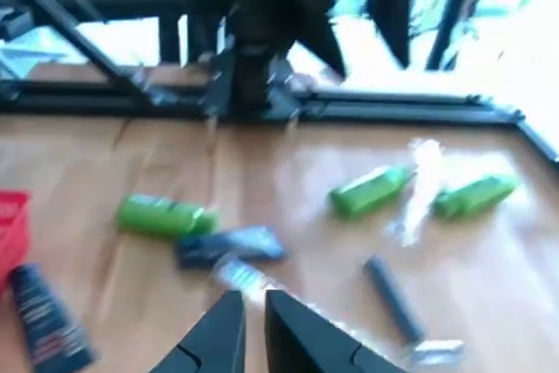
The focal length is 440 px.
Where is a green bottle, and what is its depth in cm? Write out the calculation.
Pixel: (159, 216)
Opposite edges: (117, 210), (216, 226)
Apparent size = √((216 - 117)² + (226 - 210)²) = 100 px
Actual size ≈ 9.9 cm
Distance from the camera = focal length × actual size / apparent size = 440 × 9.9 / 100 = 43.6 cm
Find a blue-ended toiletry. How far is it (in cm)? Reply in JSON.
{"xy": [62, 354], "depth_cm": 33.3}
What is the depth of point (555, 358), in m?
0.346
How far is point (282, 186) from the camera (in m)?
0.506
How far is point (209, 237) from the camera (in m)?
0.411
